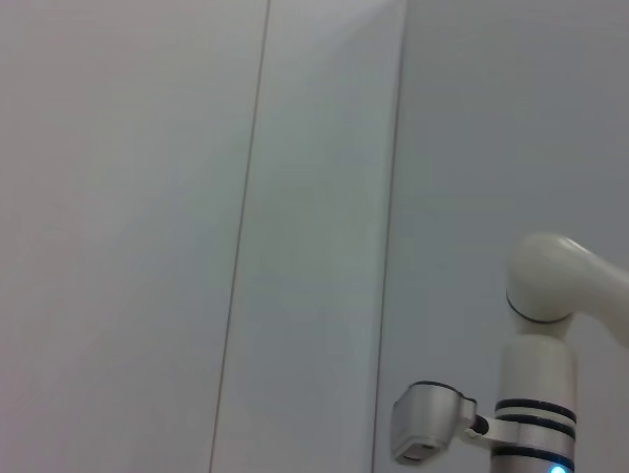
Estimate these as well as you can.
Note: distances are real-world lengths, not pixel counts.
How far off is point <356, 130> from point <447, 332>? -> about 33.6 cm
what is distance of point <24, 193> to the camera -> about 47.9 cm
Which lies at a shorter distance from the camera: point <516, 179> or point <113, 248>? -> point <113, 248>
